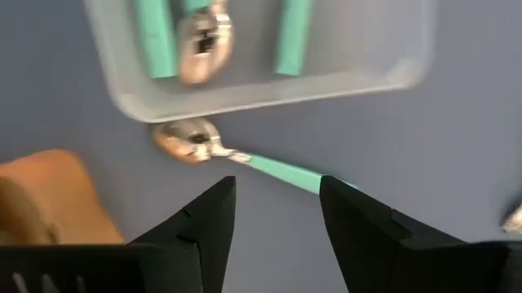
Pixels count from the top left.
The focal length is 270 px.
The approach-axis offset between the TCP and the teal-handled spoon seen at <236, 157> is 4.4 in.
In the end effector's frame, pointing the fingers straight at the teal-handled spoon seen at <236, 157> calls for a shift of 1.2 in left and 1.2 in down.
